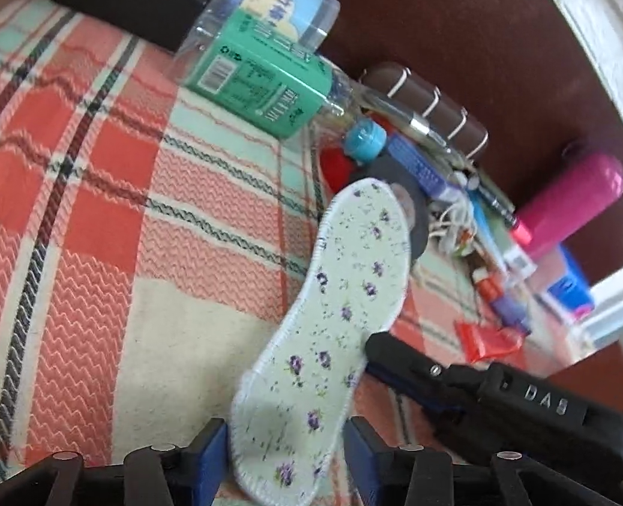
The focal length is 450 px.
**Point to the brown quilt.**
I can't see the brown quilt here.

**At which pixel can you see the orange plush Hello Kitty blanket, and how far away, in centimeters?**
This photo doesn't show any orange plush Hello Kitty blanket.

**which is nearer, the spot at pixel x=98, y=313 or the spot at pixel x=590, y=194**
the spot at pixel x=98, y=313

**Depth to the plaid blanket at x=3, y=273, please. (in centimeters) Roughly is fine.**
I'd say 13 cm.

